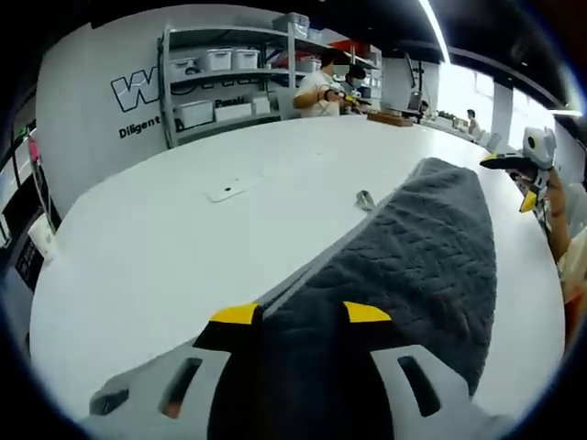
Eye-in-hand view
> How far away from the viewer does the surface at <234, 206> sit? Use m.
The depth is 0.241 metres.
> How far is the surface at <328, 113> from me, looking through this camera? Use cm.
130.7 centimetres, roughly.
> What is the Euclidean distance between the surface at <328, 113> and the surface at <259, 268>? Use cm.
Estimated: 145.4 centimetres.
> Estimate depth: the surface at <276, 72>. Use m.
It's about 1.836 metres away.
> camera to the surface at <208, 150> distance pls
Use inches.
The surface at <208, 150> sits about 19.9 inches away.
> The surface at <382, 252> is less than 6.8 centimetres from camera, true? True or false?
False.
